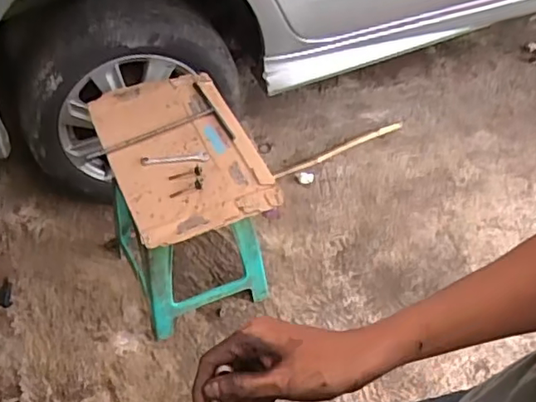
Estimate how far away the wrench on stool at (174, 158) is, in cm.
117.7
